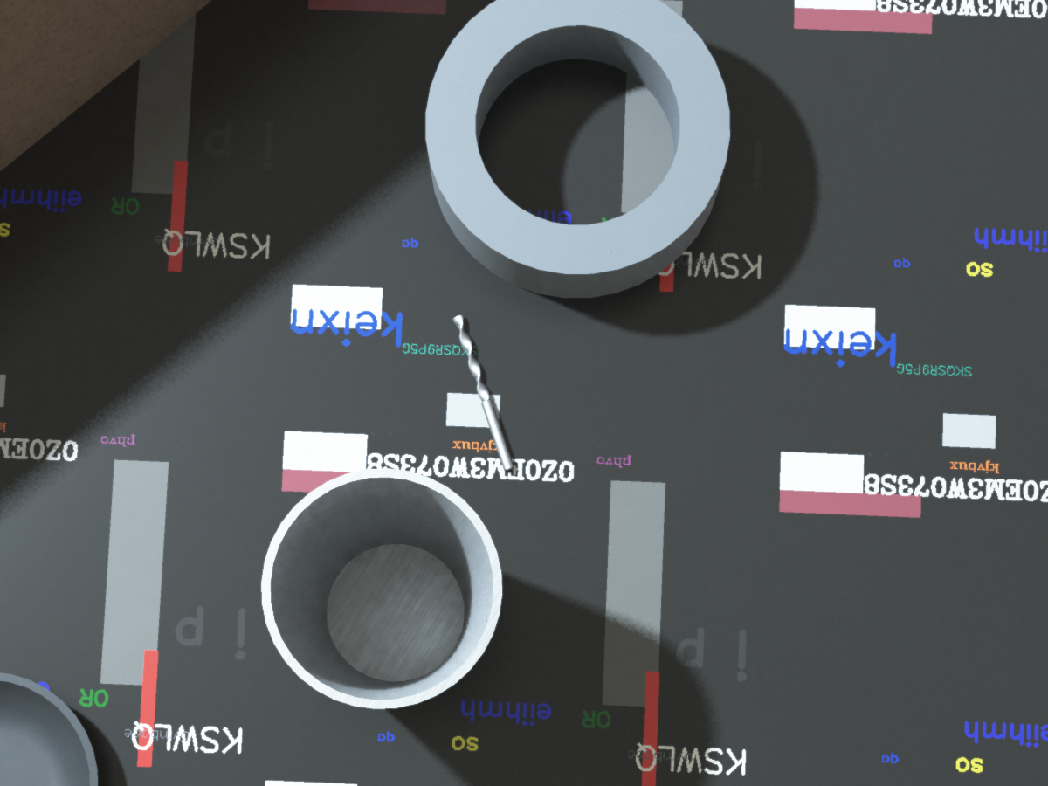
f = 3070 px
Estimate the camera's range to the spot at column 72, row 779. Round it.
~1.14 m
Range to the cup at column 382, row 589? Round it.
~1.16 m
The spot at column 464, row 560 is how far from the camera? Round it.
~1.11 m
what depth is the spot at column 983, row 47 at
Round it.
~1.19 m
